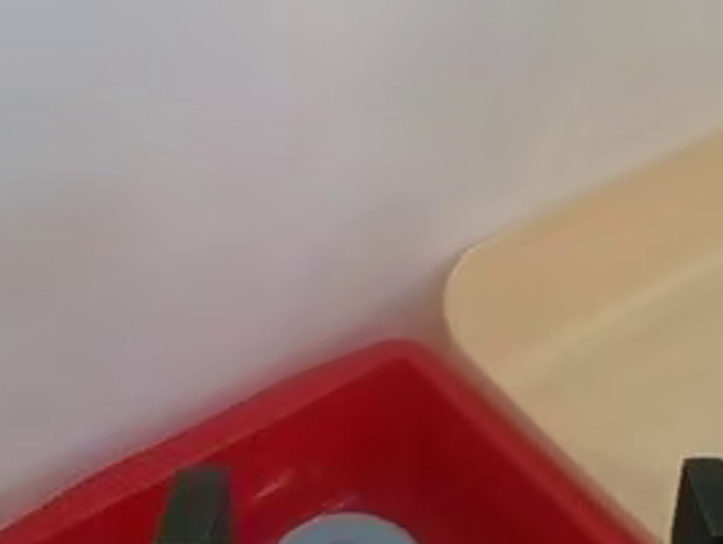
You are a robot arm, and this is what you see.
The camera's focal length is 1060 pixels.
How far away does the point at [630, 280] sit from the point where this was shot?
1. 20.0 centimetres
2. 32.2 centimetres
3. 51.6 centimetres
4. 12.5 centimetres
-> 3.
Need depth of the point at [635, 188] from the camera.
1. 48.2 centimetres
2. 87.8 centimetres
-> 1.
I want to know how far the point at [239, 247] is from the camera.
1. 36.9 centimetres
2. 53.7 centimetres
-> 1.
Quick one: the point at [389, 454] nearer the lens than the point at [609, 523]?
1. Yes
2. No
-> 2.
What's the camera's distance to the point at [467, 71]?
1. 38.9 centimetres
2. 20.6 centimetres
-> 1.
How far does the point at [443, 199] lie from the point of view of this shot?
1. 26.7 centimetres
2. 41.6 centimetres
3. 17.1 centimetres
4. 65.0 centimetres
-> 2.
